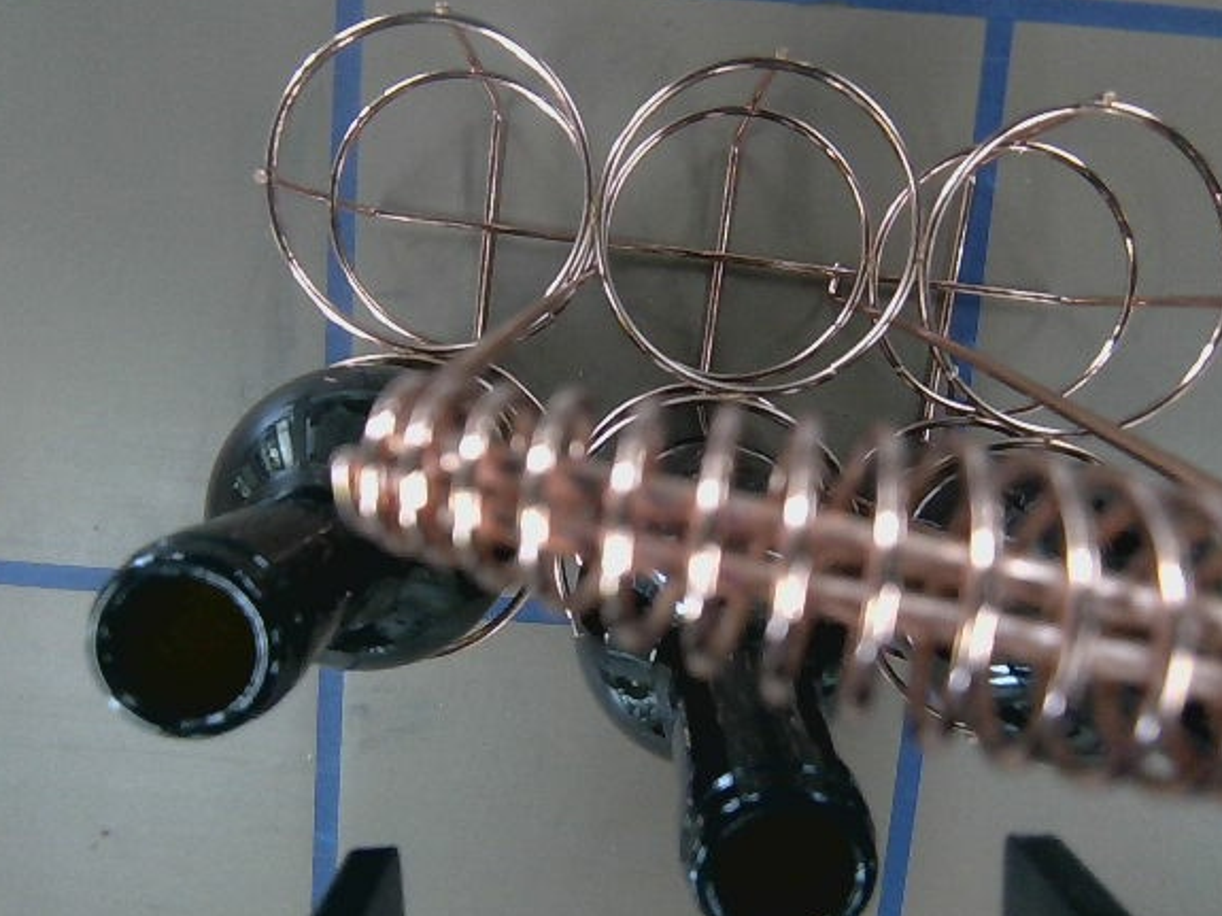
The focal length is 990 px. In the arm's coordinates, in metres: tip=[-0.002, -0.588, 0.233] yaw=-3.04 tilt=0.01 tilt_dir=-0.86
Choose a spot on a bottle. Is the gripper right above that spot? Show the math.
Bottle: pixel (215, 617)
Where the gripper would land: (695, 855)
Error right in the image ≈ -0.066 m
Error up in the image ≈ 0.046 m
Image right, in the arm's axes = (cos(yaw), sin(yaw)) = (cos(-3.04), sin(-3.04)) = (-0.995, -0.101)
Image up, in the arm's axes = (-sin(yaw), cos(yaw)) = (0.101, -0.995)
Move = error right × image right + error up × image up = -0.066 × (-0.995, -0.101) + 0.046 × (0.101, -0.995) = (0.070, -0.039) m
Goal = tip + move = (-0.002, -0.588) + (0.070, -0.039) = (0.068, -0.627) m
Distance to move = √(0.070² + (-0.039)²) = 0.080 m
Lined up (within 0.02 m)? 0.080 ≥ 0.02, so no
